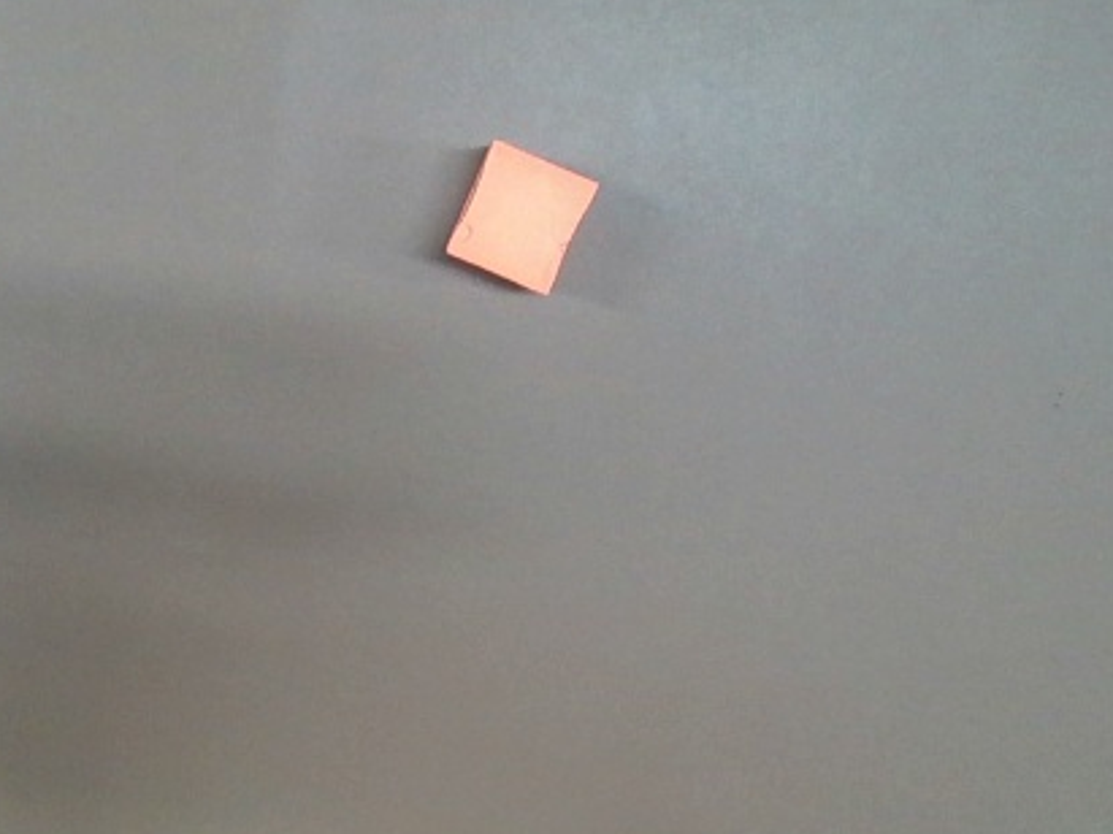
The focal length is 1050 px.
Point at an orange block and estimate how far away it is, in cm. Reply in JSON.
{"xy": [518, 217], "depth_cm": 57.1}
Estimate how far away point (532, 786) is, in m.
0.716
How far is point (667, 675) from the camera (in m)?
0.685
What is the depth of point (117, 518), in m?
0.678
